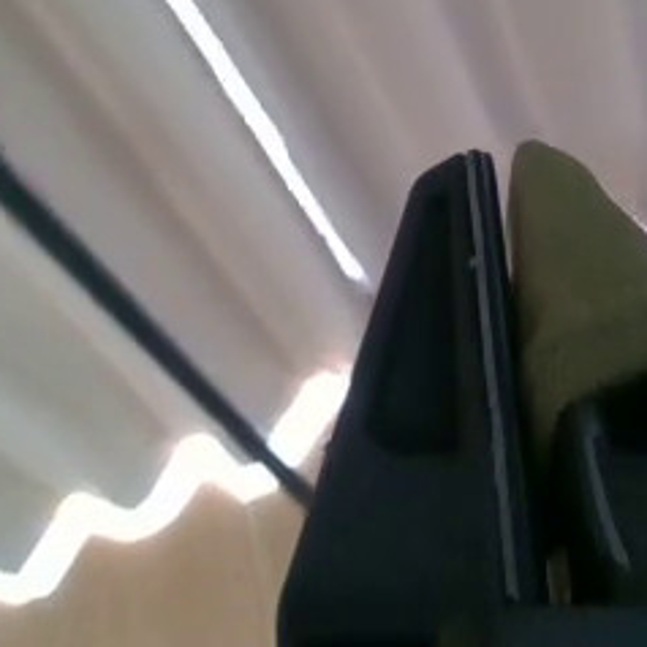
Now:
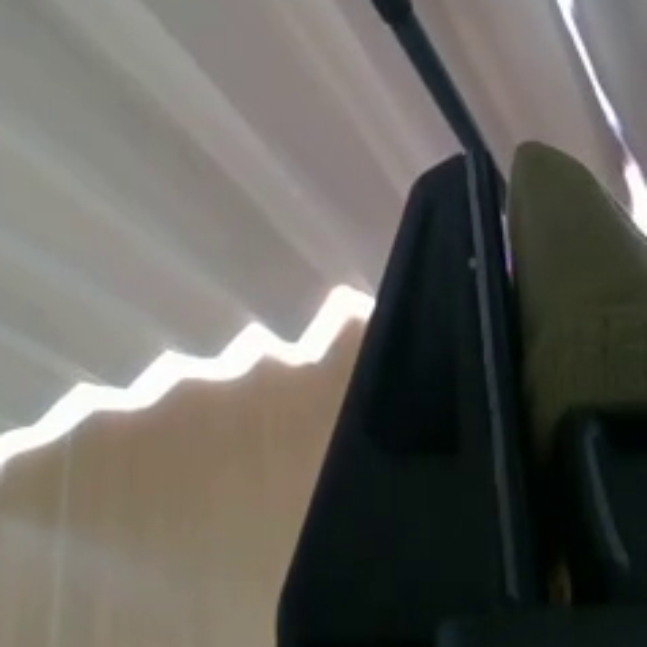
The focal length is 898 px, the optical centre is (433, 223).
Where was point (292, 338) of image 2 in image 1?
[15, 570]
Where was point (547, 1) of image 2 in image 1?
[250, 145]
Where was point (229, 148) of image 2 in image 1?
out of view
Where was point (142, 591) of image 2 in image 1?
out of view
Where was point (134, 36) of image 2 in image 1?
out of view
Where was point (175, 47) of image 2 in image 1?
out of view
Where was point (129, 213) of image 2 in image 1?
out of view
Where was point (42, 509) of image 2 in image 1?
out of view
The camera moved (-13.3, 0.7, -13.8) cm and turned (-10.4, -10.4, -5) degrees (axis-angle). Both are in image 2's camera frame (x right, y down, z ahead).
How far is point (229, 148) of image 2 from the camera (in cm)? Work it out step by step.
Same point in image 1: out of view, so can't triangulate
Depth by eye ≈ 115.9 cm
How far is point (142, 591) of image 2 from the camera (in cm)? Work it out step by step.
Same point in image 1: out of view, so can't triangulate
Depth by eye ≈ 141.6 cm
